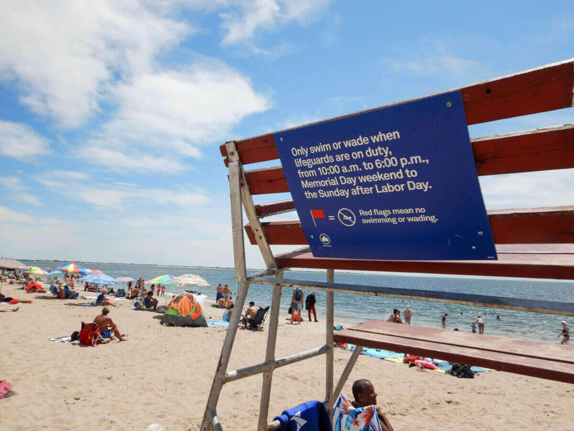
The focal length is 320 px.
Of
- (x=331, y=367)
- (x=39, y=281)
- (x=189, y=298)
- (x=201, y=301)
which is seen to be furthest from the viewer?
(x=39, y=281)

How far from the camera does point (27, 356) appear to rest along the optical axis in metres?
7.00

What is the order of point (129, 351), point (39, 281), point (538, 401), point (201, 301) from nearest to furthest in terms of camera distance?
point (538, 401) < point (129, 351) < point (201, 301) < point (39, 281)

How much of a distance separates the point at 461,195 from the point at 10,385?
7.37 m

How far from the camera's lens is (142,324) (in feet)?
40.1

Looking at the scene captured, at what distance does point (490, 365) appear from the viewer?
222cm

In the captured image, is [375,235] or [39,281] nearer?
[375,235]

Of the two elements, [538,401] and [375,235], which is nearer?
[375,235]

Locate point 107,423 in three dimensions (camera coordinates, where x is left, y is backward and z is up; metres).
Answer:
(2.50, -4.52, -2.89)

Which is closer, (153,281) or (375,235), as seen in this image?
(375,235)

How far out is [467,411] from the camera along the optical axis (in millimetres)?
5512

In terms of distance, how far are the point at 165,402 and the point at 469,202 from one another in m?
5.75

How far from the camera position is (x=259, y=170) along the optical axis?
202 cm

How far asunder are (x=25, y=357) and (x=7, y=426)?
10.5ft

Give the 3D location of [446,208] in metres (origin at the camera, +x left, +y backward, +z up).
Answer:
(-0.68, -1.39, 0.03)

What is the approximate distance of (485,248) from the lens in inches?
53.8

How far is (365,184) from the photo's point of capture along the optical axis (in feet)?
5.16

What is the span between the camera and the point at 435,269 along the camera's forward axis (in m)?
1.58

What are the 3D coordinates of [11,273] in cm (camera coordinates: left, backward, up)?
(3693, -4347, -780)

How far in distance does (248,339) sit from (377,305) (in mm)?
37537

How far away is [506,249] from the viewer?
1.94m

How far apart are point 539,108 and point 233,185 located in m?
1.55

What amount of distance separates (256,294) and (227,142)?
5576 centimetres
